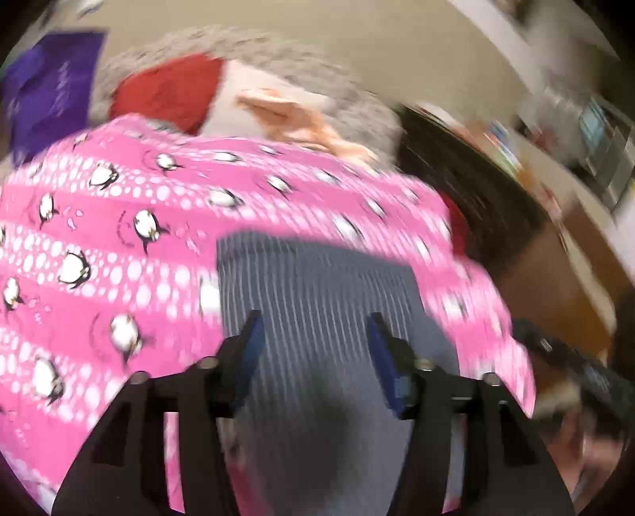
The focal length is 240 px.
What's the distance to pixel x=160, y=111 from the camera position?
0.546 m, roughly.
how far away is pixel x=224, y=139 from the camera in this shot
I'd say 0.448 m.
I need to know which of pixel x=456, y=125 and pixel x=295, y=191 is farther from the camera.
My answer is pixel x=456, y=125.
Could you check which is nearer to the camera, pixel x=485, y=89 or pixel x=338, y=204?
The nearer one is pixel x=338, y=204.
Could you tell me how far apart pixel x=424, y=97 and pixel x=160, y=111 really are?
My estimate is 1.350 m.
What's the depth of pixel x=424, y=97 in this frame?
Roughly 1.097 m.
